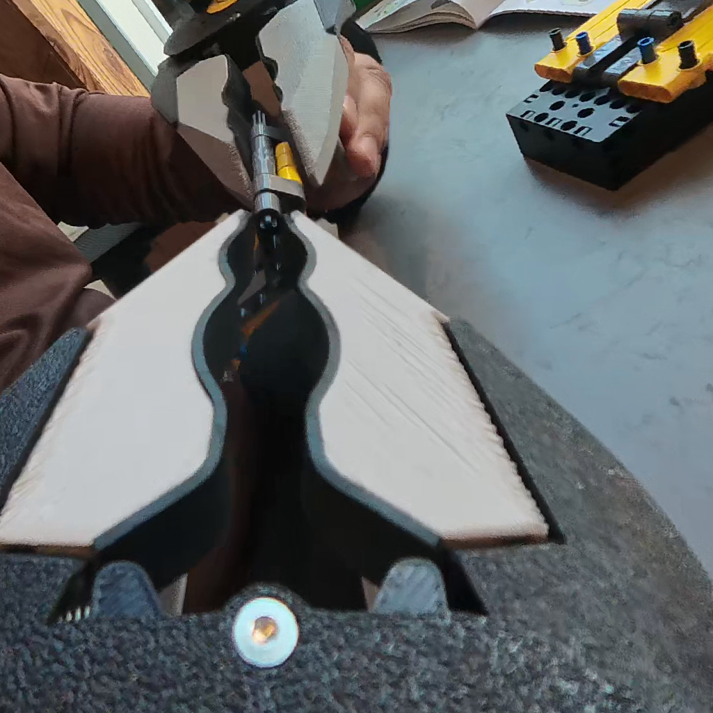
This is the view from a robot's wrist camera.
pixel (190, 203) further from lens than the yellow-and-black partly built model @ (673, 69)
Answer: Yes.
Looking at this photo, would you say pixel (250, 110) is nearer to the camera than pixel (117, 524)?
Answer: No.
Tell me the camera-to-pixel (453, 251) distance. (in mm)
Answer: 253 mm.
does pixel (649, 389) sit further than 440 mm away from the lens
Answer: No.
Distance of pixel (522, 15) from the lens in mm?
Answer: 359 mm.
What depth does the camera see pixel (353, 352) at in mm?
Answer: 92 mm.
